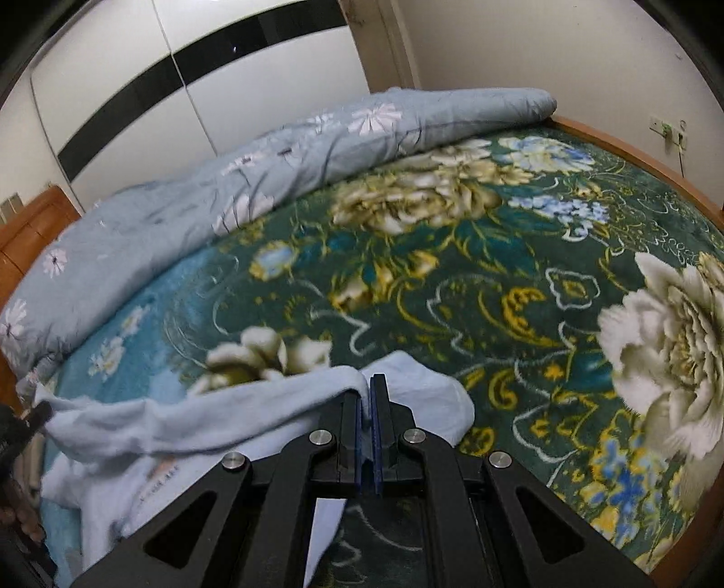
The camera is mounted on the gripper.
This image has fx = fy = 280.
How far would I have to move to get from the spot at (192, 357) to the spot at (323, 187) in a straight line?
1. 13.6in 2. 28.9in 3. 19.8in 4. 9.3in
1
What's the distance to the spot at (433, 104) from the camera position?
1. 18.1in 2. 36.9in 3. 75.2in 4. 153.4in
1
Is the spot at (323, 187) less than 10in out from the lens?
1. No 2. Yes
1
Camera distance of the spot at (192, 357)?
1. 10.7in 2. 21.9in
1
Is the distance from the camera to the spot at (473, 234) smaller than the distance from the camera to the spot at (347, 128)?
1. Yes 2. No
1
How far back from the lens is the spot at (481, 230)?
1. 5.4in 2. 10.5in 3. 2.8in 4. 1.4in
2
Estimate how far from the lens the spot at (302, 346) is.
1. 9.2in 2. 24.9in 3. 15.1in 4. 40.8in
1
